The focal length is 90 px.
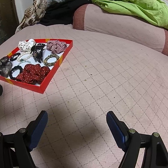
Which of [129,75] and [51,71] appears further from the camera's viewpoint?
[129,75]

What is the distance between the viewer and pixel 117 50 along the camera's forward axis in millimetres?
384

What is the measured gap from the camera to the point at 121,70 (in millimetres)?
298

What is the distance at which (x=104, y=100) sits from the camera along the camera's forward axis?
218 mm

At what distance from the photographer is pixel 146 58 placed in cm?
37.3

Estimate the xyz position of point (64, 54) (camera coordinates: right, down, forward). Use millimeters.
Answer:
(-66, -102, 304)

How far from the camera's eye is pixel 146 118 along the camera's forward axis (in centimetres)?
18.7

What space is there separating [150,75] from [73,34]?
0.45 m

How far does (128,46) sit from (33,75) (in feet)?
1.52

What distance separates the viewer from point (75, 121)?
17.9cm

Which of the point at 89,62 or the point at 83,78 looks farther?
the point at 89,62

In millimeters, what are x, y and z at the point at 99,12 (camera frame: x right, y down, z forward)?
(116, -486, 484)

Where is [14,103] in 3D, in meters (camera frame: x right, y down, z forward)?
(-0.183, 0.049, 0.188)

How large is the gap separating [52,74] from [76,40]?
0.883ft

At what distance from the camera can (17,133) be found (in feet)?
0.19

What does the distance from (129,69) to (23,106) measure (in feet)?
1.16

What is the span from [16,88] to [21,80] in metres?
0.04

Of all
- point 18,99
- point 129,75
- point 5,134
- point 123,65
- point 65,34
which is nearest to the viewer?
point 5,134

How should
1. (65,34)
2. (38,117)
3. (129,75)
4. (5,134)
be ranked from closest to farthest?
(38,117)
(5,134)
(129,75)
(65,34)

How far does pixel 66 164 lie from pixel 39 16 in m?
1.00

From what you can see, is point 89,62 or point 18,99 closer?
point 18,99

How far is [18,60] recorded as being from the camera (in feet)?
0.97

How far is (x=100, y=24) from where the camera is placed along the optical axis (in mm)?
526
